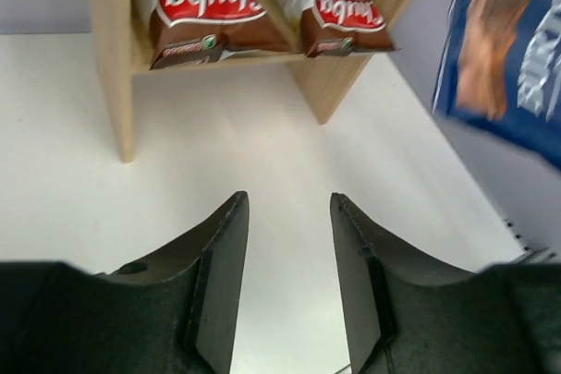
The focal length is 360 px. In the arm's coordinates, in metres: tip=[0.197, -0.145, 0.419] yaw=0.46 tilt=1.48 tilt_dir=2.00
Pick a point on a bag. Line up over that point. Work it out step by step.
Bag: at (514, 78)
Going straight down, the gripper lands at: (186, 339)
Error right in the image ≈ 0.126 m
Error up in the image ≈ 0.089 m
Image right, in the arm's axes = (cos(yaw), sin(yaw)) = (cos(0.46), sin(0.46)) = (0.896, 0.444)
Image up, in the arm's axes = (-sin(yaw), cos(yaw)) = (-0.444, 0.896)
Move = error right × image right + error up × image up = 0.126 × (0.896, 0.444) + 0.089 × (-0.444, 0.896) = (0.073, 0.136) m
New position = tip + move = (0.197, -0.145) + (0.073, 0.136) = (0.270, -0.009) m
Distance to move = √(0.073² + 0.136²) = 0.154 m
Lined up before the move (within 0.02 m)? 0.154 ≥ 0.02, so no
